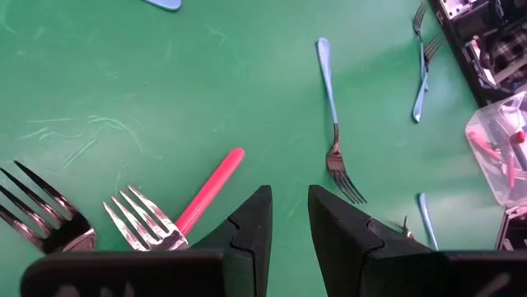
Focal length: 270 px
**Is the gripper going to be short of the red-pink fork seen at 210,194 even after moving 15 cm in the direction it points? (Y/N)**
N

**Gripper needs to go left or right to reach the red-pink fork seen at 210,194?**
left

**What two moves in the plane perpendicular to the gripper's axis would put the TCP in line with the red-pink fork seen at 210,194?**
left: 5.1 cm and down: 4.2 cm

